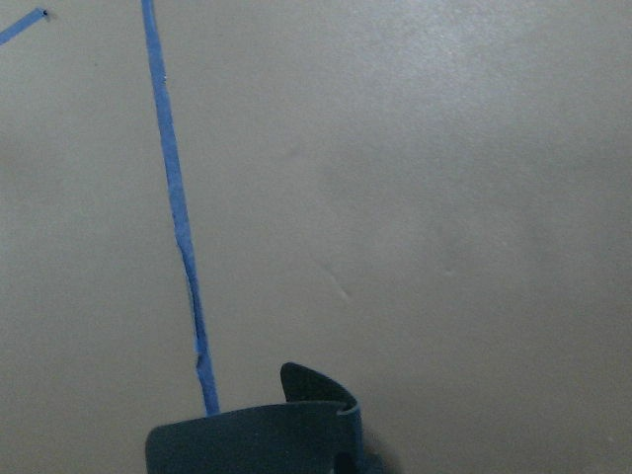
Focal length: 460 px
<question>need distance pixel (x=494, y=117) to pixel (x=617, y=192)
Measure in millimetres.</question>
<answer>56</answer>
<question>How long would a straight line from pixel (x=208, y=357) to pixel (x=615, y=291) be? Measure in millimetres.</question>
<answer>187</answer>
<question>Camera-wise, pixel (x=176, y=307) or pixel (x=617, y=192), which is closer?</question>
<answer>pixel (x=617, y=192)</answer>
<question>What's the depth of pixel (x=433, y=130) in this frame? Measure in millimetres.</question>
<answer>205</answer>
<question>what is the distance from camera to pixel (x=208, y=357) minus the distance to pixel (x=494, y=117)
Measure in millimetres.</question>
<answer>43</answer>
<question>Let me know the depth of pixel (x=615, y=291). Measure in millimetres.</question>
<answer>171</answer>
